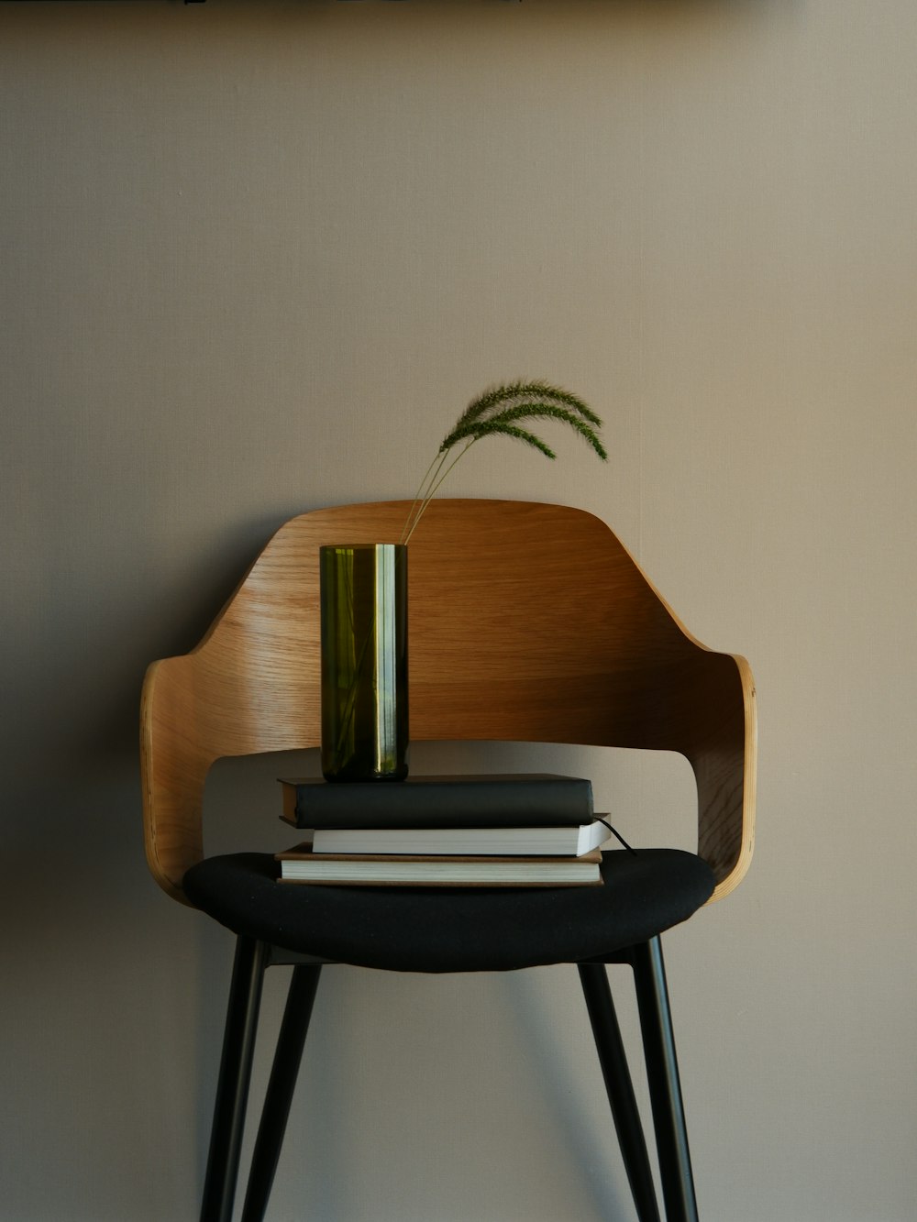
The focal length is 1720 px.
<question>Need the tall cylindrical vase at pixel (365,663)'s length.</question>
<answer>0.21 metres</answer>
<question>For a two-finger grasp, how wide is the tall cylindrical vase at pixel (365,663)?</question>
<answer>0.08 metres</answer>
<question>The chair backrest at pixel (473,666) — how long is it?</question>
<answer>0.61 metres</answer>
